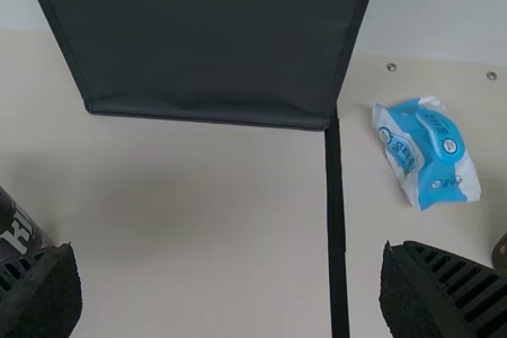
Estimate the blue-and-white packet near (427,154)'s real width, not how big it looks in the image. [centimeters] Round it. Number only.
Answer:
8
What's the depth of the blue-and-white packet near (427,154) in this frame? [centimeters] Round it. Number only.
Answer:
46
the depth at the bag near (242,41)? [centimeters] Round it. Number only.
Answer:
43
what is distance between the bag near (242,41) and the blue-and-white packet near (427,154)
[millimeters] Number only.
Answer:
222
